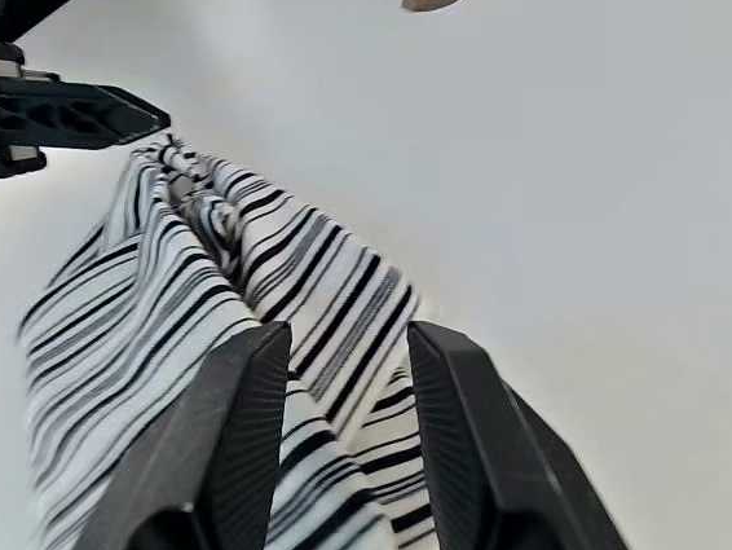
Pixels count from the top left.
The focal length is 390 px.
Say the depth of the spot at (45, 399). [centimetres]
19.0 centimetres
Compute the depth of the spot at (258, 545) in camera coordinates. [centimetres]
6.5 centimetres
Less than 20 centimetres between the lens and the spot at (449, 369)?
Yes
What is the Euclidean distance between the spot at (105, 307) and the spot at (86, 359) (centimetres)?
2.9 centimetres
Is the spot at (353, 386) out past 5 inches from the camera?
Yes
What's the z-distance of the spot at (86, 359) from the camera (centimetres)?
19.5 centimetres
